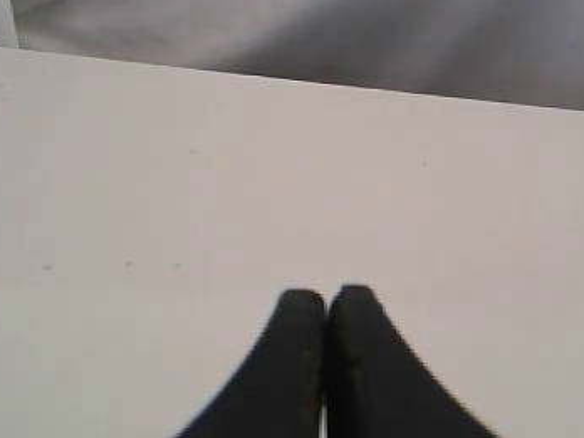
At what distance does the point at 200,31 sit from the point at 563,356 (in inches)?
20.40

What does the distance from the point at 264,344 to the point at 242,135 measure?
49.6 centimetres

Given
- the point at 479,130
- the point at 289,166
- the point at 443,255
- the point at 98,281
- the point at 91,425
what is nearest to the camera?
the point at 91,425

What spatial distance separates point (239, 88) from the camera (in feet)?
2.149

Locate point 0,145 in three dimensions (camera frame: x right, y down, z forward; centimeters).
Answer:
(-19.2, -4.9, 55.3)

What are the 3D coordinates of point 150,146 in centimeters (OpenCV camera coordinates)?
(-9.7, -4.9, 56.4)

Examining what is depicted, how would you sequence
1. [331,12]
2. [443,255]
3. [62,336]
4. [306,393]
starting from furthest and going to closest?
[331,12], [443,255], [62,336], [306,393]

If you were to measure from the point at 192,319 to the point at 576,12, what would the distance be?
1.817 feet

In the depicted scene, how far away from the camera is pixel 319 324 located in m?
0.104

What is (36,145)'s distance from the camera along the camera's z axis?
0.556 meters

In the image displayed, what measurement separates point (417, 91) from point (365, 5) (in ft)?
0.360

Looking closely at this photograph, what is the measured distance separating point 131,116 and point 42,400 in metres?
0.275

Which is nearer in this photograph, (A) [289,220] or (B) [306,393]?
(B) [306,393]

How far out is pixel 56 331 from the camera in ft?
1.339

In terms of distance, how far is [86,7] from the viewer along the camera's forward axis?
0.803m

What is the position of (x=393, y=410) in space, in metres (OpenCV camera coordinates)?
(0.010, 0.019, 0.083)

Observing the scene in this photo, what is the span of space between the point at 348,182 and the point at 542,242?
0.423 ft

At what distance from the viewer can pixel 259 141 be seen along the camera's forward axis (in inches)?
22.92

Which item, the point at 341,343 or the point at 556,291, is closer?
the point at 341,343

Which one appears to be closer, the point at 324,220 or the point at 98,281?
the point at 98,281

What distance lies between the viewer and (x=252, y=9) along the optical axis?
31.12 inches

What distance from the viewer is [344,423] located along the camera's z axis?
0.306 ft

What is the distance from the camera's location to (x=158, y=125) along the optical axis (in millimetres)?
591
